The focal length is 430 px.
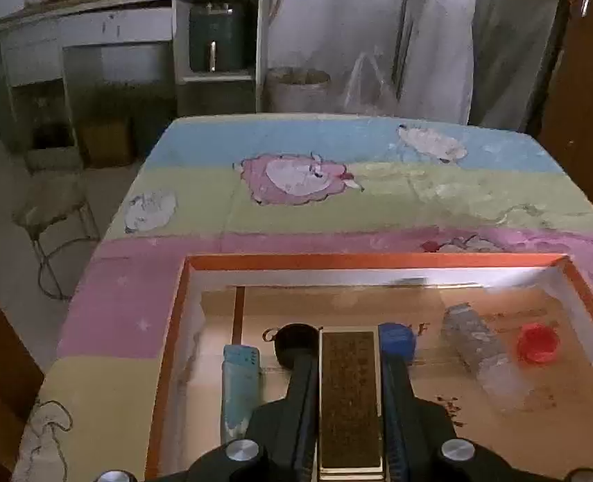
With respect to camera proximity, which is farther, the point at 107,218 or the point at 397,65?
the point at 397,65

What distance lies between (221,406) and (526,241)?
0.314 metres

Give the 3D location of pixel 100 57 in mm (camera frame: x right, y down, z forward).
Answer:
(-930, -847, 1705)

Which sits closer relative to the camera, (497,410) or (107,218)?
(497,410)

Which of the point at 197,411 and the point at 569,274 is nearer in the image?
the point at 197,411

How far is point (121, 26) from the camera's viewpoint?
4.507ft

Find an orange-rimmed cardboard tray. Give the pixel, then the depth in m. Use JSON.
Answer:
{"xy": [378, 261], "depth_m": 0.301}

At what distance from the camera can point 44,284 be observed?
1.214m

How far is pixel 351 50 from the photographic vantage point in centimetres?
188.6

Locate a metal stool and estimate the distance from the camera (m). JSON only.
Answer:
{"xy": [52, 207], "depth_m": 1.074}

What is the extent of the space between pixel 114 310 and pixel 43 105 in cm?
180.6

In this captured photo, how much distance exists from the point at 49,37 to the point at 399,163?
1627 millimetres

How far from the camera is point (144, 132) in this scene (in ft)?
5.799

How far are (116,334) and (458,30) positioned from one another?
134.6 centimetres

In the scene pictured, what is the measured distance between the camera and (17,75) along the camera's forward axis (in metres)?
1.472

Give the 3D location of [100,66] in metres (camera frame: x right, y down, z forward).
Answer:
(-0.932, -0.803, 1.718)

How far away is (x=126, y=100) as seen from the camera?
5.760 feet

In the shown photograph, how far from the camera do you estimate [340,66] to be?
193.5 cm

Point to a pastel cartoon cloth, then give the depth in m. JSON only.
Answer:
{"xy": [357, 176], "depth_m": 0.448}

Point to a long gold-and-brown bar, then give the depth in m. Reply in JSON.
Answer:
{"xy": [348, 401], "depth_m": 0.102}

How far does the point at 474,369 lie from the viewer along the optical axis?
24.5 centimetres
